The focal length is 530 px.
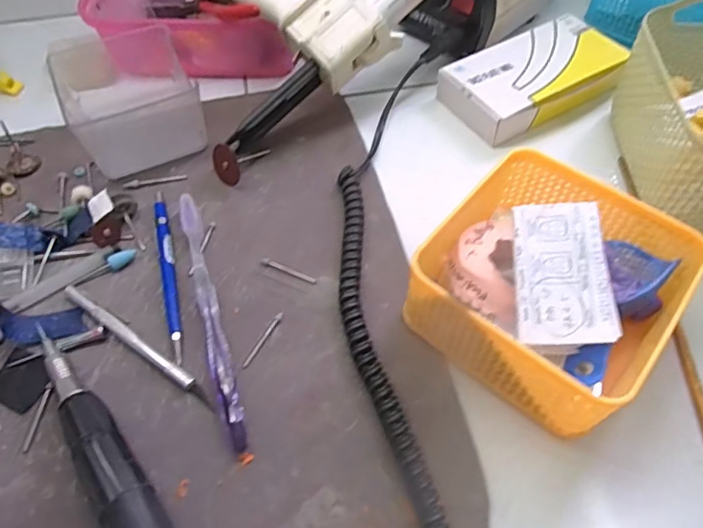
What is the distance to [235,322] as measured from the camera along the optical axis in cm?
34.5

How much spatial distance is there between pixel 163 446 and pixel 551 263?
9.69 inches

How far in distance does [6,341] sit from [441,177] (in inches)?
13.50

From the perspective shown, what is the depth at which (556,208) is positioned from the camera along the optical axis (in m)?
0.312

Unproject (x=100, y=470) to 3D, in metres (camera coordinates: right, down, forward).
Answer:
(-0.127, 0.105, 0.268)

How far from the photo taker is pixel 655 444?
0.301 metres

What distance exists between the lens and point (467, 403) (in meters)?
0.312

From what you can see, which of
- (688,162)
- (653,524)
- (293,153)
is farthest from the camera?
(293,153)

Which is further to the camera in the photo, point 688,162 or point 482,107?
point 482,107

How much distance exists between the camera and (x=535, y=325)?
29.3 cm

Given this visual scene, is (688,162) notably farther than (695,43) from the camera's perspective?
No

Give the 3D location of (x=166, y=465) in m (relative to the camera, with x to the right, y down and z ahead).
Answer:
(-0.104, 0.113, 0.298)

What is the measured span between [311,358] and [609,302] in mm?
177

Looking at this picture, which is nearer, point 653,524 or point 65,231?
point 653,524

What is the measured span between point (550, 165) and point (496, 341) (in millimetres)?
133

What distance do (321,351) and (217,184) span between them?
0.165 metres

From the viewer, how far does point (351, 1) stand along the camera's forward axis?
0.391 metres

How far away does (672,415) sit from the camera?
1.012ft

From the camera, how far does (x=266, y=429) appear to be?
0.307m

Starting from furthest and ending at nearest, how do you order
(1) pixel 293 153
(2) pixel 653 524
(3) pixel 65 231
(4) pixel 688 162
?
1. (1) pixel 293 153
2. (3) pixel 65 231
3. (4) pixel 688 162
4. (2) pixel 653 524

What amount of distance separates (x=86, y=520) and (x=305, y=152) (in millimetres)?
294

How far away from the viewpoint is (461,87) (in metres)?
0.430

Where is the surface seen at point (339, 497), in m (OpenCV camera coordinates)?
(-0.007, 0.126, 0.287)
